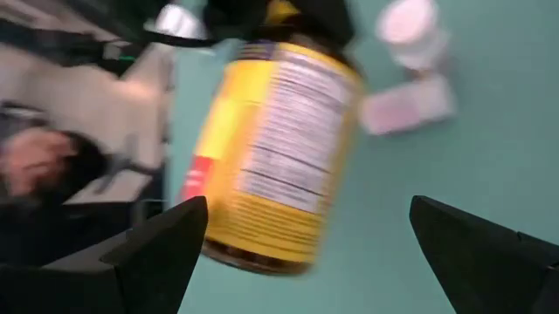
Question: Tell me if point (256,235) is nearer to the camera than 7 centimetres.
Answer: No.

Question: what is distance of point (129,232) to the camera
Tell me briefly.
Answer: From the lens, point (129,232) is about 0.074 metres away.

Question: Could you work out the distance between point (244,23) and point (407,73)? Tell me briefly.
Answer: The direct distance between point (244,23) and point (407,73) works out to 0.151 metres.

